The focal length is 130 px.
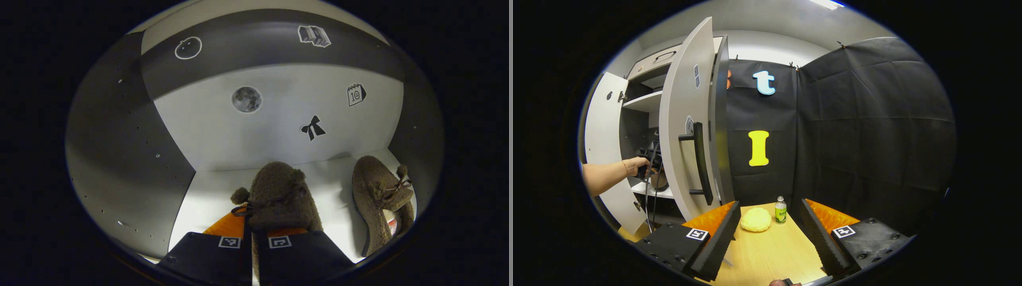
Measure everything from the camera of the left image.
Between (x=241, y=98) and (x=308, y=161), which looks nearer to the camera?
(x=241, y=98)

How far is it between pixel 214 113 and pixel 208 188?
167mm

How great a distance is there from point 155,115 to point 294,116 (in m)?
0.229

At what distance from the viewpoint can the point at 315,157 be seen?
22.3cm

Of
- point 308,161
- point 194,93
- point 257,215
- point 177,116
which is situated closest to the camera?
point 257,215

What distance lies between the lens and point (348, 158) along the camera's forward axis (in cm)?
21.7

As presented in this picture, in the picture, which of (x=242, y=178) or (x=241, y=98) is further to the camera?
(x=242, y=178)

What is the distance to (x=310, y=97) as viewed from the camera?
148mm

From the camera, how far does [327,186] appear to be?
18.4 centimetres

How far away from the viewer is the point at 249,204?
12.0 cm

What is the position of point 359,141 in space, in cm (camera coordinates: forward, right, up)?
(18.7, 20.7, 0.9)

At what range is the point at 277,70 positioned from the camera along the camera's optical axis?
5.04 inches

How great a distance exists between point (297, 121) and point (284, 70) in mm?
85

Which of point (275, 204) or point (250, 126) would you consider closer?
point (275, 204)

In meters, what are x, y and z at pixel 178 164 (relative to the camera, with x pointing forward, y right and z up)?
(0.222, -0.151, -0.046)

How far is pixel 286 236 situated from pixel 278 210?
0.035 m

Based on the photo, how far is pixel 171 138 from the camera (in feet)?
0.682

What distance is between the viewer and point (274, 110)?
167mm

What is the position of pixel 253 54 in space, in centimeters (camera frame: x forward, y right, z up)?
(11.5, -0.1, 12.1)

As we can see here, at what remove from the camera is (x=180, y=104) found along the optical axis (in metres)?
0.163

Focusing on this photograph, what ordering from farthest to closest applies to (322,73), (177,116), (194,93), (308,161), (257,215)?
1. (308,161)
2. (177,116)
3. (194,93)
4. (322,73)
5. (257,215)

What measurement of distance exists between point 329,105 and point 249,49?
0.138 metres

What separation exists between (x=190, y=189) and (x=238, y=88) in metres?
0.239
